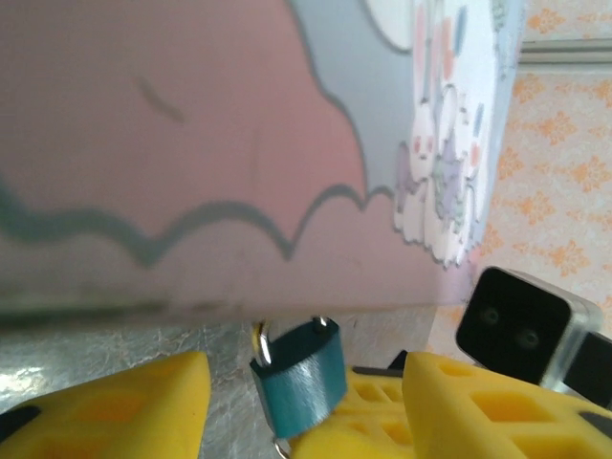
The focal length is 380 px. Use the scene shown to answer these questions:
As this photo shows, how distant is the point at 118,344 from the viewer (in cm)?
11.5

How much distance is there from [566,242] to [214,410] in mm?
641

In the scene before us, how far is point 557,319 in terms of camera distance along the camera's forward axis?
0.463 feet

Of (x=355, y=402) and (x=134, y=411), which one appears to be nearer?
(x=134, y=411)

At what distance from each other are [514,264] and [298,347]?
645mm

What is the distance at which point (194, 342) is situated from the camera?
0.14 meters

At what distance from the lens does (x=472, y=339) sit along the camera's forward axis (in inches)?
6.56

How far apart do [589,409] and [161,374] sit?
80 millimetres

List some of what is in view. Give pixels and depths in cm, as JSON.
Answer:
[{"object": "padlock", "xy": [301, 379], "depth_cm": 9.4}]

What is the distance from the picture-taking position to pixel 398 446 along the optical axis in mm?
108

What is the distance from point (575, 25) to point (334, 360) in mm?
746

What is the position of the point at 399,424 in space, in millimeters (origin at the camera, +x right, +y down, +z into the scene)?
(31, 61, 119)

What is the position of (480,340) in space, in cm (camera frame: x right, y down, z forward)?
(7.8, 4.8, 16.4)

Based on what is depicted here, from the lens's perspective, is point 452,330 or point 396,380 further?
point 452,330

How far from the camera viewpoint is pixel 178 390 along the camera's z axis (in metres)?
0.07

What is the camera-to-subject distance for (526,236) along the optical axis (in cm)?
62.9

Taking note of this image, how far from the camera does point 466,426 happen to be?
0.06 m

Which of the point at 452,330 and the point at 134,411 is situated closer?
the point at 134,411
